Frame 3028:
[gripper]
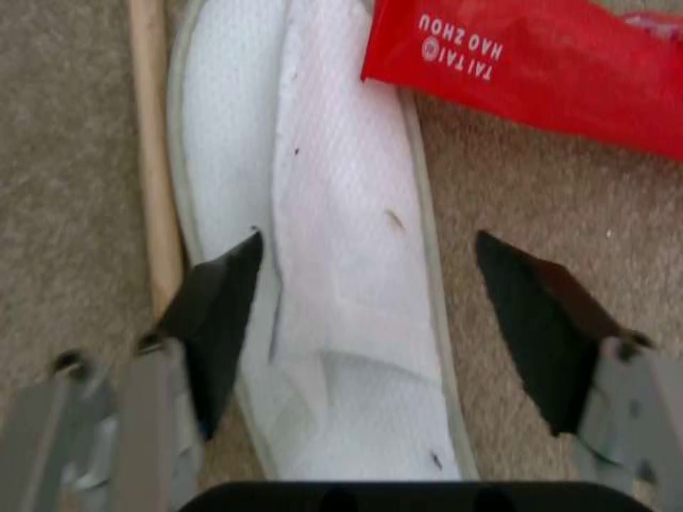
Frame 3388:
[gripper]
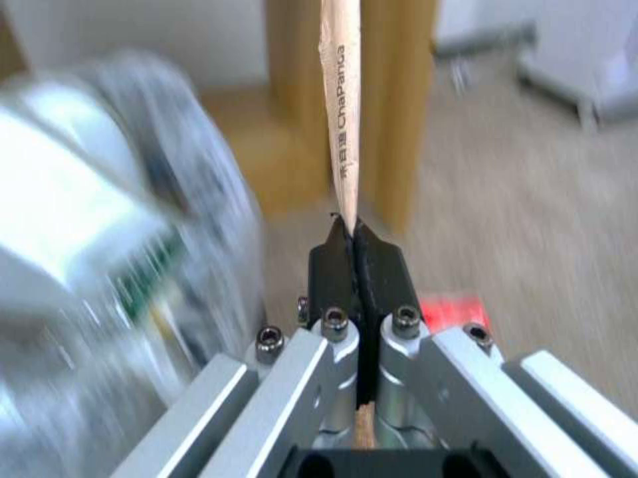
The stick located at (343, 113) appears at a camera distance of 0.116 m.
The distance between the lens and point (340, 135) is 0.117 m.
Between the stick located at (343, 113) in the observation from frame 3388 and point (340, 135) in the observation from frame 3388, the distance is 0.006 m.
